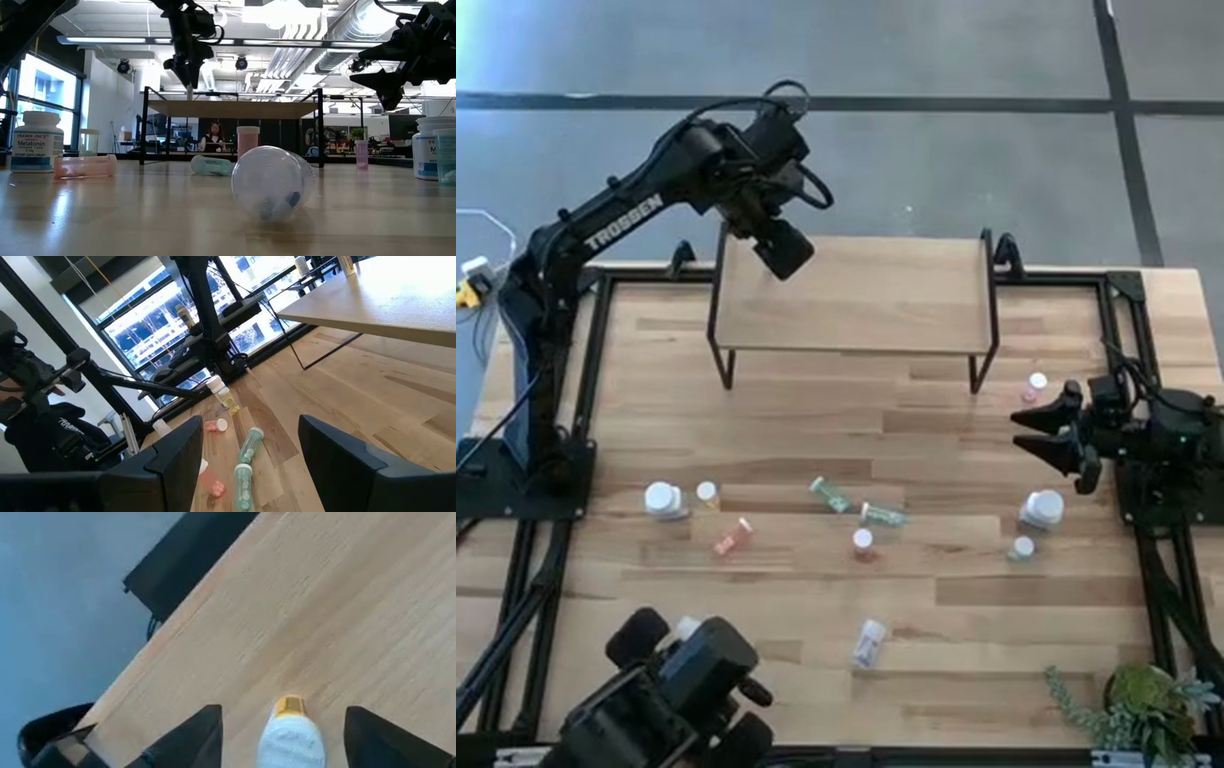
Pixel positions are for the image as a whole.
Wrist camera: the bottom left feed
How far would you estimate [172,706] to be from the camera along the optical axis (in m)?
0.177

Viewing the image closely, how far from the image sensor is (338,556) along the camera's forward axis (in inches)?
6.60

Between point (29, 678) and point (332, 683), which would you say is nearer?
point (332, 683)

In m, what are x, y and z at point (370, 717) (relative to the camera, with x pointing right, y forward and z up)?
(0.035, 0.094, -0.019)

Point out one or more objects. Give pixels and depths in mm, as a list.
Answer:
- white cap [288, 752]: 98 mm

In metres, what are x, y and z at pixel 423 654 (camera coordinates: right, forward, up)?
(0.082, 0.160, -0.006)

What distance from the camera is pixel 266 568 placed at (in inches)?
6.80

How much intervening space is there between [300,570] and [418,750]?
10.9 centimetres

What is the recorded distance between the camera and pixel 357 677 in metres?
0.164

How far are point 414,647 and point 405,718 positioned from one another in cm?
3.0

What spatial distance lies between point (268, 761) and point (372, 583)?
10.0 cm

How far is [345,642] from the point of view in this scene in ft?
0.543

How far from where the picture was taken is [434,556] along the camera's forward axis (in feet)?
0.526

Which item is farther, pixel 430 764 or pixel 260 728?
pixel 260 728

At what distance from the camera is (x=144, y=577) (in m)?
0.741

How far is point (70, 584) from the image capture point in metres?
1.258

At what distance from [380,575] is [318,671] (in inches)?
1.89
